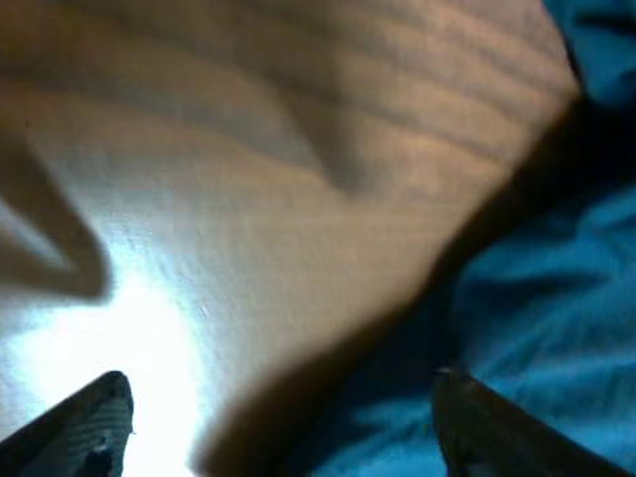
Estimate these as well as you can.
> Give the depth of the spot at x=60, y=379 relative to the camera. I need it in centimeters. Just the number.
10.7
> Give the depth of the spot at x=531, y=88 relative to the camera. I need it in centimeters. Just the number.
15.2
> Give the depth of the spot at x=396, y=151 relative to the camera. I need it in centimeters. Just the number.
13.3
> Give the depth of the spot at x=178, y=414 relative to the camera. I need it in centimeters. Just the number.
13.2
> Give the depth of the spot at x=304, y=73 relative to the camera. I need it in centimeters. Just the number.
10.9
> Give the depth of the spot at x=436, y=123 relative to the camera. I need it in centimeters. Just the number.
13.7
